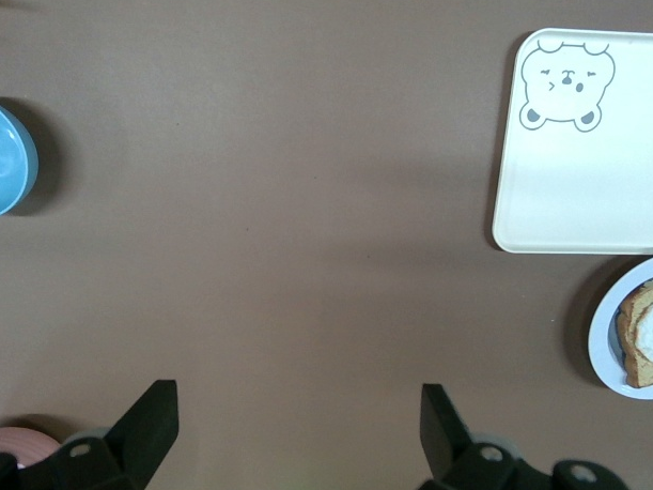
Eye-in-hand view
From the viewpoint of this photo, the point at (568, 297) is 22.4 in away.
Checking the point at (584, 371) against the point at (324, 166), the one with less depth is the point at (324, 166).
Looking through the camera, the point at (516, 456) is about 4.1 in away.
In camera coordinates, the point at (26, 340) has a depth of 21.1 in.
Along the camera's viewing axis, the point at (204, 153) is 19.3 in out.
